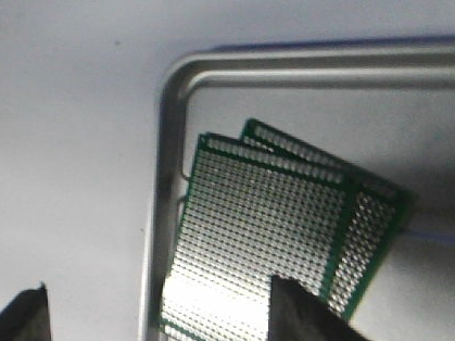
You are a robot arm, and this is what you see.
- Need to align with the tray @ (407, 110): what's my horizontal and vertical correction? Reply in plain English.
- That's 7.8 centimeters to the right and 3.3 centimeters up.
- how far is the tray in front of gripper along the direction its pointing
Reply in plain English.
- It's 6.3 centimeters.
